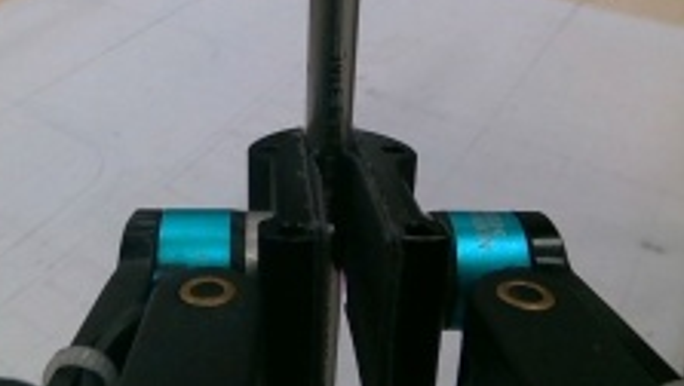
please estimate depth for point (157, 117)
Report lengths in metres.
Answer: Around 0.388 m.
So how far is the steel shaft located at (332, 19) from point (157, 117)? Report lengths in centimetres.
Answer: Around 31.4 cm.
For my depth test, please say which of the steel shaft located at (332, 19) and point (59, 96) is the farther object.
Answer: point (59, 96)
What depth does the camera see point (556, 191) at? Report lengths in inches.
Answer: Close to 13.9 in.
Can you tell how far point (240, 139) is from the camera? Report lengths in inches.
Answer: Approximately 14.8 in.
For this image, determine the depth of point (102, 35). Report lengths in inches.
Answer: I'd say 18.2 in.
